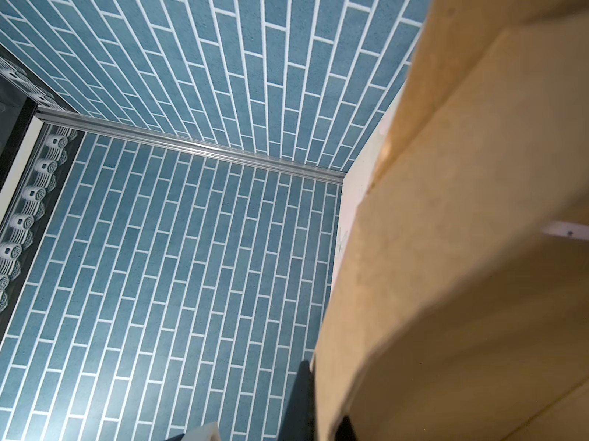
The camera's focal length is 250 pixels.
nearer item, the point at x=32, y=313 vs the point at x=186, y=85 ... The point at x=186, y=85.
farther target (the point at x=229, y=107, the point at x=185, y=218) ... The point at x=185, y=218.
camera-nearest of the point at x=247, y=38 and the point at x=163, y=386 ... The point at x=247, y=38.
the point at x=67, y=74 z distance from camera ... 25.8 inches.
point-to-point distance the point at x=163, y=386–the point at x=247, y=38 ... 31.7 inches.
